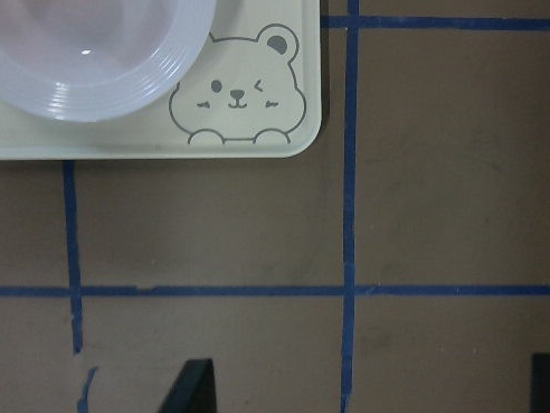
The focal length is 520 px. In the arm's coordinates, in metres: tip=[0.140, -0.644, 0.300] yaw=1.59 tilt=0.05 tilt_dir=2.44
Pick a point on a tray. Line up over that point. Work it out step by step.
Tray: at (247, 101)
Spot straight below the gripper: (334, 219)
Offset right in the picture ≈ -0.073 m
Offset up in the picture ≈ 0.105 m
Picture right, in the arm's axes = (cos(yaw), sin(yaw)) = (cos(1.59), sin(1.59)) = (-0.019, 1.000)
Picture up, in the arm's axes = (-sin(yaw), cos(yaw)) = (-1.000, -0.019)
Move = offset right * picture right + offset up * picture up = -0.073 * (-0.019, 1.000) + 0.105 * (-1.000, -0.019) = (-0.104, -0.075) m
New position = tip + move = (0.140, -0.644) + (-0.104, -0.075) = (0.036, -0.719) m
Distance to move = sqrt((-0.104)^2 + (-0.075)^2) = 0.128 m
Already lined up (within 0.02 m)? 0.128 >= 0.02, so no
